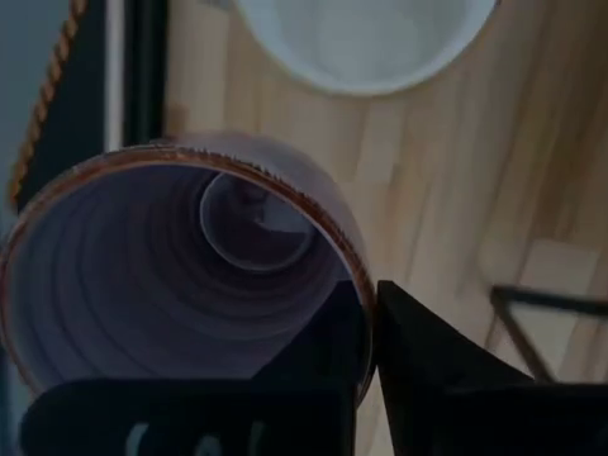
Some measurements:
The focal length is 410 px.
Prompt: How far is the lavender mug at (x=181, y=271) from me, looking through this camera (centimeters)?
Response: 14.4

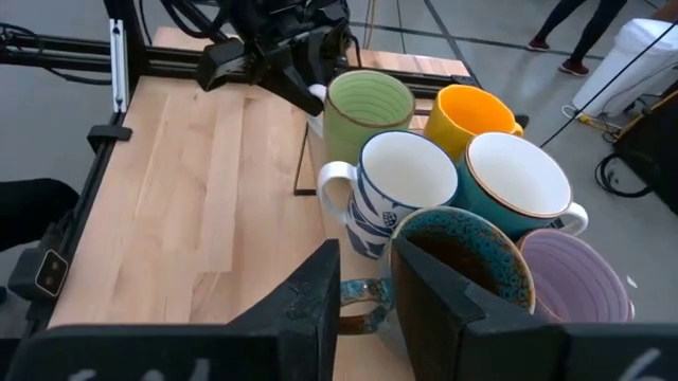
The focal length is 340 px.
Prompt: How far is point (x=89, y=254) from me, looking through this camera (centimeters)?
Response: 44.3

